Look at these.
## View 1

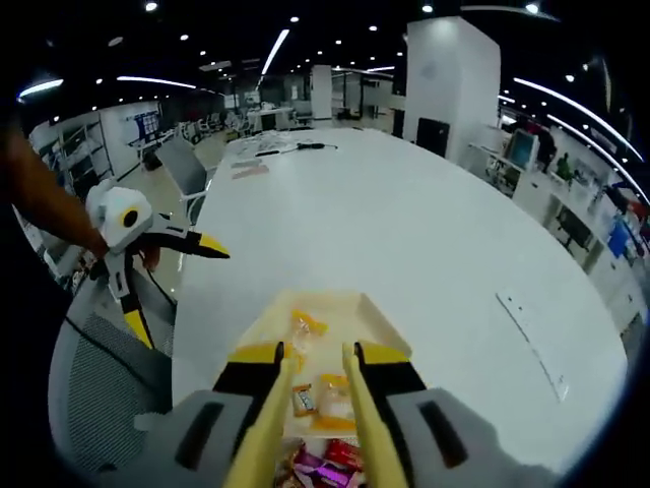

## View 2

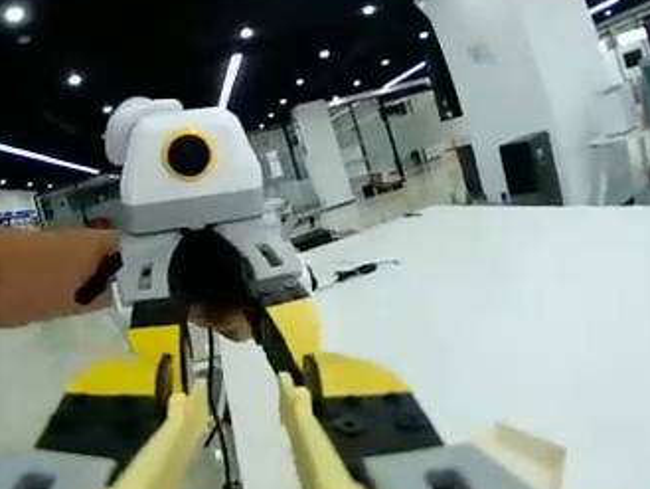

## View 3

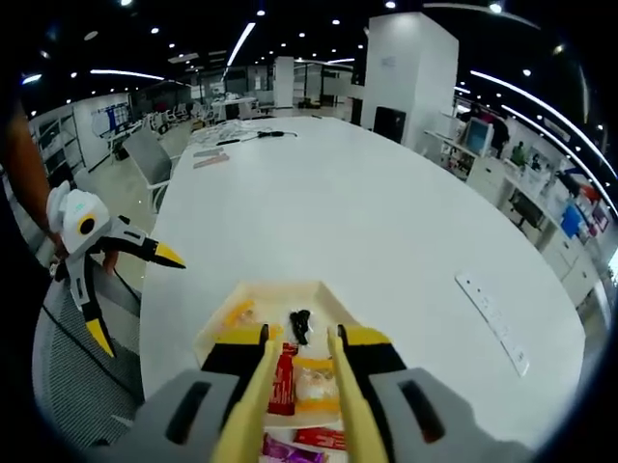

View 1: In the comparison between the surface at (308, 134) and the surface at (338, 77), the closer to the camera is the surface at (308, 134).
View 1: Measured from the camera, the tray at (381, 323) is 27 centimetres away.
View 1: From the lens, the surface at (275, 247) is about 43 centimetres away.
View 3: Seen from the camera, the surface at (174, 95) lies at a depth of 415 centimetres.
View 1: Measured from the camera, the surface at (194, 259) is 40 centimetres away.
